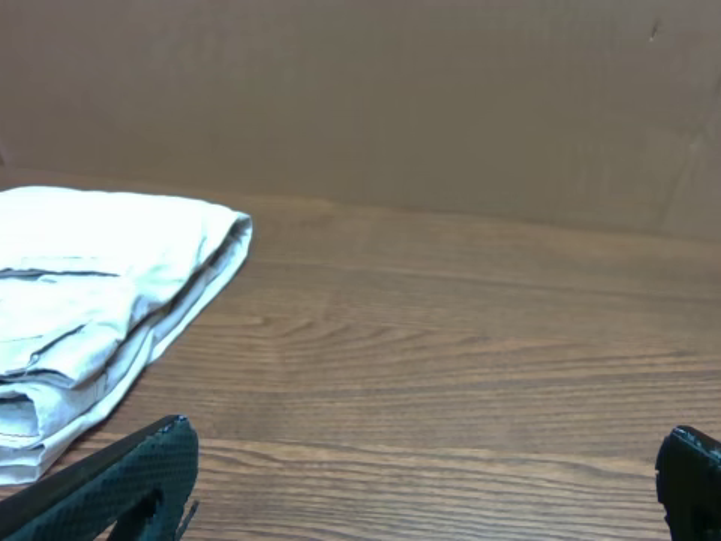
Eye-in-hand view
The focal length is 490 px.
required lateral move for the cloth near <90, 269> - left
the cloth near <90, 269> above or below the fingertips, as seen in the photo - above
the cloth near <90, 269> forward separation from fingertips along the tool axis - 23.4cm
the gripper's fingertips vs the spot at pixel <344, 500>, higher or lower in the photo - higher
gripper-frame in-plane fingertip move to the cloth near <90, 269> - left by 24.0cm / down by 7.6cm
